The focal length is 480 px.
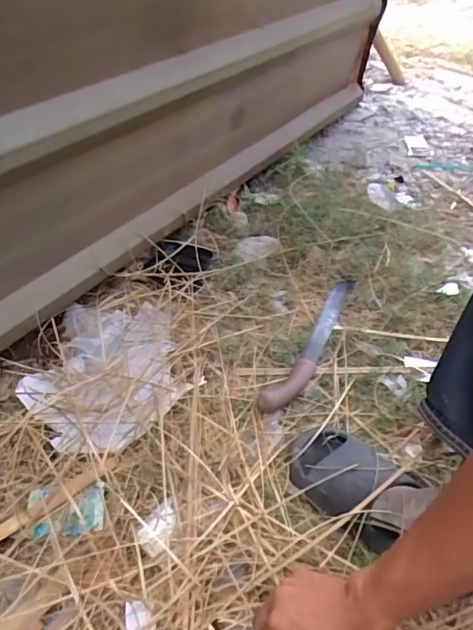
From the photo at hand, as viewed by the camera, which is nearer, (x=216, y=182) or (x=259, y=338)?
(x=259, y=338)

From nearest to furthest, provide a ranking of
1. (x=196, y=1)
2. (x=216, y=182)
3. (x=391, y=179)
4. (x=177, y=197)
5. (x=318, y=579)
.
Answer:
(x=318, y=579), (x=196, y=1), (x=177, y=197), (x=216, y=182), (x=391, y=179)

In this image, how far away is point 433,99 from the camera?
174.7 centimetres

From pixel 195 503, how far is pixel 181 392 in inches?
7.01

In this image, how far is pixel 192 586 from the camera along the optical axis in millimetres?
547

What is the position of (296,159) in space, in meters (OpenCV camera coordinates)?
(0.161, -0.415, 1.287)

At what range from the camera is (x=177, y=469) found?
64.3cm

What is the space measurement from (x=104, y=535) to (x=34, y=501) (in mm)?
118

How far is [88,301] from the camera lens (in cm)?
88.7

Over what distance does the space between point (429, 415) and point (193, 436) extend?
323 millimetres

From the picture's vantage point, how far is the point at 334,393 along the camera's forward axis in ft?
2.60

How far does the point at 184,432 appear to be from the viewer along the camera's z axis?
28.40 inches

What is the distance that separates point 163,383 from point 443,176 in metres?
1.07

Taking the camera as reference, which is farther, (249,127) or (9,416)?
(249,127)

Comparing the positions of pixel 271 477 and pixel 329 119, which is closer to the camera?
pixel 271 477

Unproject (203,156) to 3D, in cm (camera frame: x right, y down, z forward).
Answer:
(-7.1, -34.8, 105.7)

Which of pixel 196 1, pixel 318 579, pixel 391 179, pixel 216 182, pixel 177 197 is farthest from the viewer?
pixel 391 179

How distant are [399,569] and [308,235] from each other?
734 mm

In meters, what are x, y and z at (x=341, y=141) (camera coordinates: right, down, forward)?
(0.331, -0.550, 1.526)

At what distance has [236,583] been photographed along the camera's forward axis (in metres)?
0.55

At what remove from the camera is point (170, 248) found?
38.57 inches

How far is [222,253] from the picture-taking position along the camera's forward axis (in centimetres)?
101.1

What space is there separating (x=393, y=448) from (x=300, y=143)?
0.92m
